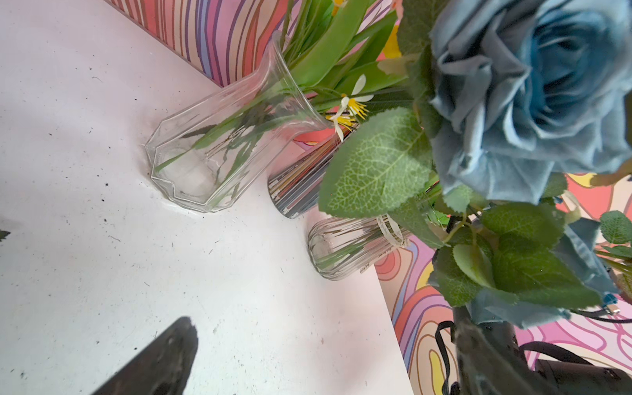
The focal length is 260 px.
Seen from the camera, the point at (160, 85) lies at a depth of 34 centimetres.
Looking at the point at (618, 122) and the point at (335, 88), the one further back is the point at (335, 88).
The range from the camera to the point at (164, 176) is 27 centimetres.
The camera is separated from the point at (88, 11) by 29 centimetres.
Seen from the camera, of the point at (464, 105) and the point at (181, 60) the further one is the point at (181, 60).
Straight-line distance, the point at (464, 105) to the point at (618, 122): 6 centimetres.
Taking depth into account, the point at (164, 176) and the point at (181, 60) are 22 centimetres apart.
